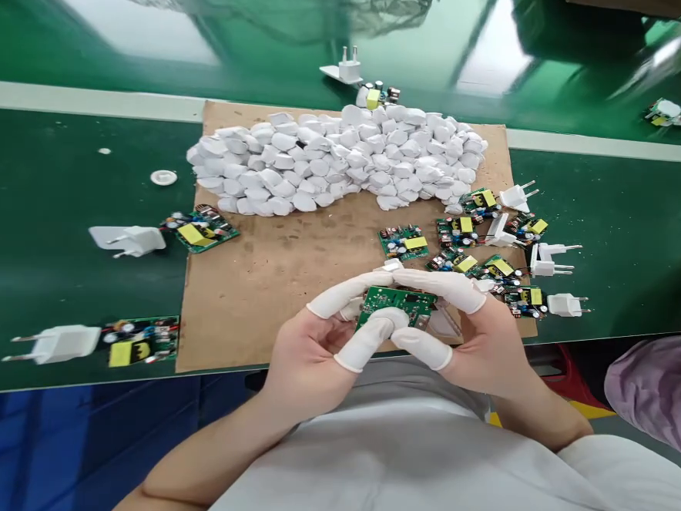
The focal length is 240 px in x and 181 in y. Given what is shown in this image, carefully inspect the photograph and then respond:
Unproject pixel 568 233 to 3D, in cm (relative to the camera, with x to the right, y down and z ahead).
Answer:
(31.1, -4.0, 26.6)

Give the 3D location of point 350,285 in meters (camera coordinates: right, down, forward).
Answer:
(0.008, 0.027, 0.168)

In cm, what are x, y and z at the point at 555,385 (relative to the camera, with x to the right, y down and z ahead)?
(62.5, 50.9, 58.6)

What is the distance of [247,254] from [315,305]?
0.147 metres

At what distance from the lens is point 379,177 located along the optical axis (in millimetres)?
249

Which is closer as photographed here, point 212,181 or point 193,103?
point 212,181

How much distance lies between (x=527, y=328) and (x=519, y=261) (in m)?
0.108

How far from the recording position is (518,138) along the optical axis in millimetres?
286

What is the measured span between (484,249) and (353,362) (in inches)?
8.90

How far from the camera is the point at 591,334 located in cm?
24.9

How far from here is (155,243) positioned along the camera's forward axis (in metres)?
0.287

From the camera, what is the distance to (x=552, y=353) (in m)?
1.075

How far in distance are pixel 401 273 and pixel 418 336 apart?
0.174 ft

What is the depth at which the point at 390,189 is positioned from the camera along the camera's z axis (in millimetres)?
257

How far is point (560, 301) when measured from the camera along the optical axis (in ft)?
0.777

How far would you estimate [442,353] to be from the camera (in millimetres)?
139

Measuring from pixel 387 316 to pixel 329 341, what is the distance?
60mm

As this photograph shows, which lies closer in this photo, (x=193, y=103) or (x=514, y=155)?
(x=514, y=155)

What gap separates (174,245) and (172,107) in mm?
205

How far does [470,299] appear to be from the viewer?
0.449ft
